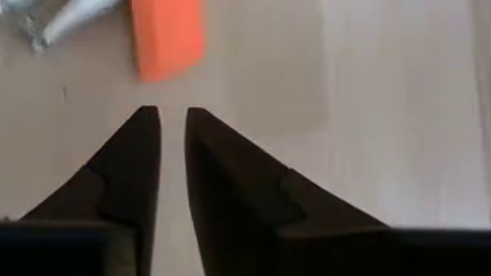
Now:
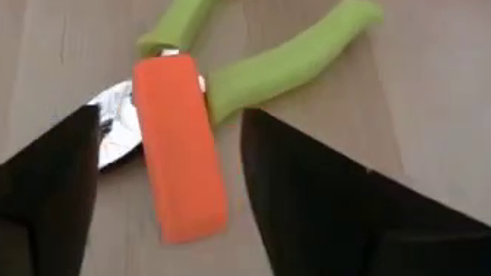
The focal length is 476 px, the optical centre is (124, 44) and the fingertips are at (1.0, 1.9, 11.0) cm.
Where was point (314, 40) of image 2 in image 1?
out of view
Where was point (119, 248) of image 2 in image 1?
[99, 88]
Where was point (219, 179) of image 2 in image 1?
[201, 28]
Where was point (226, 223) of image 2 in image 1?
[195, 62]
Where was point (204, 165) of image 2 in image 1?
[191, 12]
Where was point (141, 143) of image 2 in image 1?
out of view
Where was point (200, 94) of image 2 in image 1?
out of view
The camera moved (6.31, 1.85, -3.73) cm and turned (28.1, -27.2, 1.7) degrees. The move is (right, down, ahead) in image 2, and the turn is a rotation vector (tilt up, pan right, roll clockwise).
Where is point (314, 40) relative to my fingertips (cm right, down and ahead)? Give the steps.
Match in image 1: out of view, so can't triangulate
Depth ≈ 16.9 cm
Right of the camera = (x − centre x) × depth / focal length = (314 − 124) × 16.9 / 476 = 6.7 cm
Down from the camera = (y − centre y) × depth / focal length = (40 − 44) × 16.9 / 476 = -0.1 cm
Offset = (right, down, depth) − fingertips = (6.7, -0.1, 16.9) − (1.0, 1.9, 11.0) = (5.7, -2.0, 5.9) cm
Would the fingertips close on that exact spot? no
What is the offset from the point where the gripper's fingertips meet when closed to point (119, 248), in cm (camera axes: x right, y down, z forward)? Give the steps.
Match in image 1: (99, 88)
Lens distortion: small
Corrected for the turn = (99, 88) rotated by (-28.1, 27.2, -1.7) degrees = (370, 381)
Shift in x = 370 − 119 = 251 px
Pixels from centre = 370 − 124 = 246 px
Depth = (focal length × move right − pixels from centre × move ahead) / shift = (476 × 6.31 − 246 × (-3.73)) / 251 = (3003.56 − (-917.58)) / 251 = 3921.14 / 251 = 15.6 cm
Right of the camera = (x − centre x) × depth / focal length = (119 − 124) × 15.6 / 476 = -0.2 cm
Down from the camera = (y − centre y) × depth / focal length = (248 − 44) × 15.6 / 476 = 6.7 cm
Offset = (right, down, depth) − fingertips = (-0.2, 6.7, 15.6) − (1.0, 1.9, 11.0) = (-1.2, 4.8, 4.6) cm
Would the fingertips close on that exact spot? no
